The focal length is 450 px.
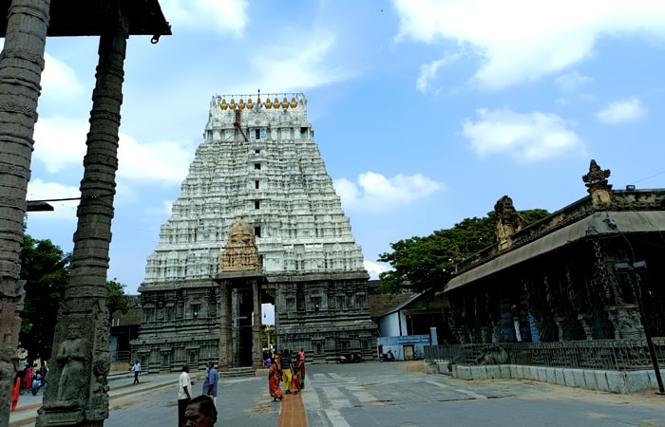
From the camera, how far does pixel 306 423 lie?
9.68 metres

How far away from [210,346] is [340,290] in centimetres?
1264

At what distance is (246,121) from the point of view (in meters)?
56.3

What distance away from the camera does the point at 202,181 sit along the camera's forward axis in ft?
159

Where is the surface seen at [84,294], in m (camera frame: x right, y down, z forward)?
(-4.12, 1.35, 7.44)

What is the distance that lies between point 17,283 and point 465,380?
16532mm

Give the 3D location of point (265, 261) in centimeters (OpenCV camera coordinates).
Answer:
(-642, 460, 4303)

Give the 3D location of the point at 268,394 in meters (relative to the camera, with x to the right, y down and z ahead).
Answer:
(-2.34, 6.59, 16.34)

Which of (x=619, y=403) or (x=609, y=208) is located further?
(x=609, y=208)

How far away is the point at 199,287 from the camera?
41.3m

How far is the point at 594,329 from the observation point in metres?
14.4

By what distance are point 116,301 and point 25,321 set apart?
1972 centimetres

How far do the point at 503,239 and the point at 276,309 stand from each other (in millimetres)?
25142

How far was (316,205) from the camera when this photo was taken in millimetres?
48281

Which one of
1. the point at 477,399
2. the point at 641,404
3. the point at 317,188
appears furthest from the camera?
the point at 317,188

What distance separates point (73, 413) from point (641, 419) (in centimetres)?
973

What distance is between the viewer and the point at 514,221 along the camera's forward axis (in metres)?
20.6

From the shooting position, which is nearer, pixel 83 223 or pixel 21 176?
pixel 21 176

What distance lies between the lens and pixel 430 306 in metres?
43.4

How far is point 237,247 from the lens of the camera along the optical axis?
89.7 ft

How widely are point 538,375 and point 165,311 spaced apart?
33845mm

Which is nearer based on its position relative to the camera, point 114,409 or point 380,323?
point 114,409

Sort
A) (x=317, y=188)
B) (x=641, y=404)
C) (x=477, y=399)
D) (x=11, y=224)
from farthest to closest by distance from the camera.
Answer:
(x=317, y=188), (x=477, y=399), (x=641, y=404), (x=11, y=224)
